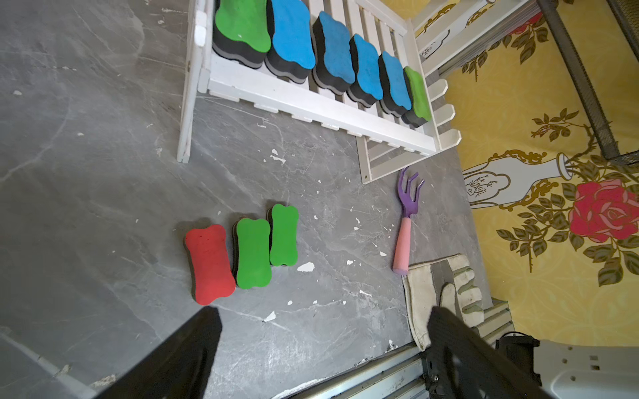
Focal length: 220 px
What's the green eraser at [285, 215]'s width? About 3.1 centimetres
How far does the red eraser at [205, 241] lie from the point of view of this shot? About 22.8 centimetres
